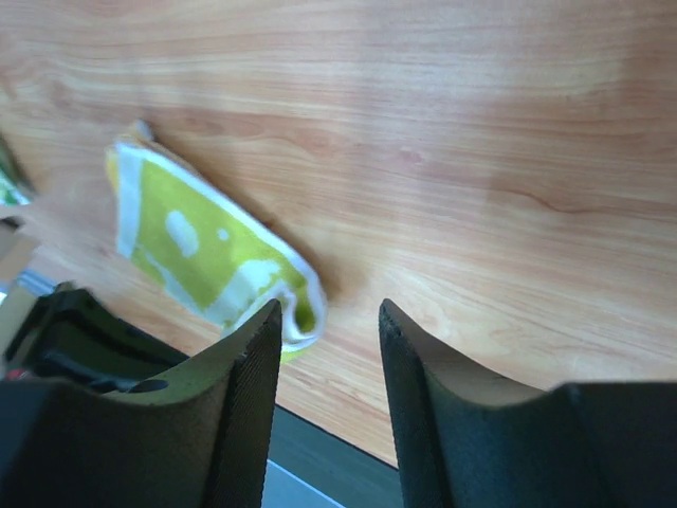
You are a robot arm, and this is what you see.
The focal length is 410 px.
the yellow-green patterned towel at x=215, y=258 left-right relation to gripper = left
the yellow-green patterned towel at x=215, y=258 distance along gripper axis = 9 cm
